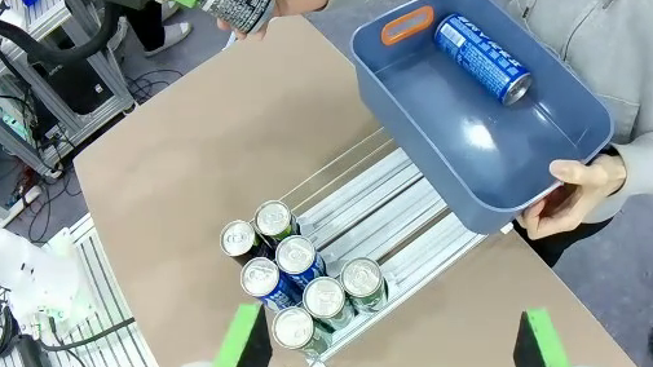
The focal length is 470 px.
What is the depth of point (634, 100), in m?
0.50
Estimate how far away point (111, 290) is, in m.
0.85
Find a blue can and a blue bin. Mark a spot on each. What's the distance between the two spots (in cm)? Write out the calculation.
Blue can: at (458, 38), depth ~ 56.8 cm
Blue bin: at (484, 151), depth ~ 56.0 cm
Difference in the image plane ~ 14.9 cm
Depth difference = 56.8 - 56.0 = 0.8 cm
Straight-line distance = sqrt(difference in the image plane**2 + depth difference**2) = sqrt(14.9**2 + 0.8**2) = 14.9 cm
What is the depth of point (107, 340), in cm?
80.6
